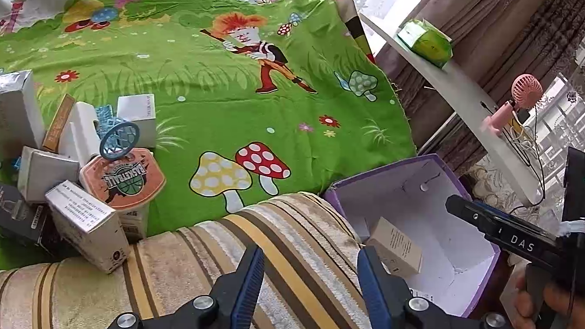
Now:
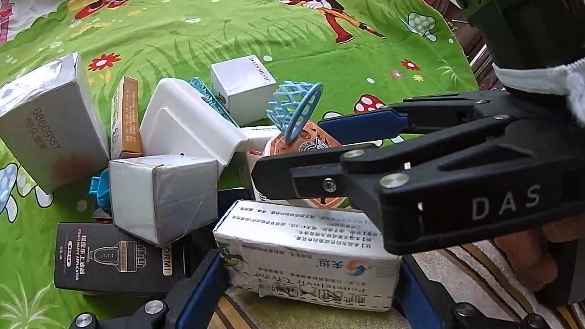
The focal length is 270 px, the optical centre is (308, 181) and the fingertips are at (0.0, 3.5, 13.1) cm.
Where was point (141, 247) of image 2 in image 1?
[26, 207]
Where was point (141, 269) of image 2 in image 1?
[22, 220]
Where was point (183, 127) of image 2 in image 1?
[74, 138]
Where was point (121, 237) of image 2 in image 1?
[19, 197]
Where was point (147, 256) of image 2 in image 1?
[28, 213]
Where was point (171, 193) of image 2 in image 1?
[37, 173]
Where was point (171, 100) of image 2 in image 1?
[76, 118]
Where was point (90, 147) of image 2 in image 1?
[27, 138]
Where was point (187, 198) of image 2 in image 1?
[47, 178]
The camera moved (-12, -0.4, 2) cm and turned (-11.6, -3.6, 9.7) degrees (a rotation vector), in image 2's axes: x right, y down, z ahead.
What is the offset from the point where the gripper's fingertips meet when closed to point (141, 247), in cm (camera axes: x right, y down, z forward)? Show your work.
Match in image 1: (26, 207)
Lens distortion: too large to triangulate
Depth by eye ≈ 11.6 cm
Right of the camera ≈ -8.5 cm
Down from the camera ≈ 3.4 cm
From the fingertips = (right, down, depth) − fingertips = (-8.5, 3.4, 11.6) − (0.0, 3.5, 13.1) = (-8.5, -0.1, -1.5) cm
Between the fingers? no
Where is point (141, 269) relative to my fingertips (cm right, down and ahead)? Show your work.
Match in image 1: (22, 220)
Lens distortion: too large to triangulate
Depth by eye ≈ 11.1 cm
Right of the camera ≈ -8.4 cm
Down from the camera ≈ 4.4 cm
From the fingertips = (right, down, depth) − fingertips = (-8.4, 4.4, 11.1) − (0.0, 3.5, 13.1) = (-8.4, 0.9, -2.0) cm
Between the fingers? no
